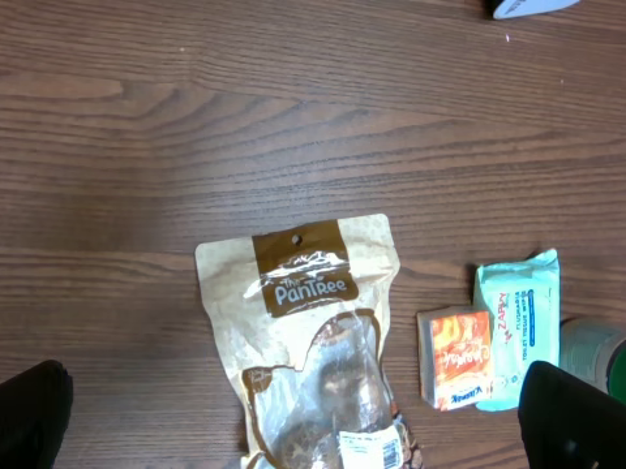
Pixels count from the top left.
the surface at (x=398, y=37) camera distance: 34.6 cm
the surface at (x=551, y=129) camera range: 38.6 cm
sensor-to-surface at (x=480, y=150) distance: 36.9 cm
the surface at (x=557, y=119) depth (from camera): 38.7 cm
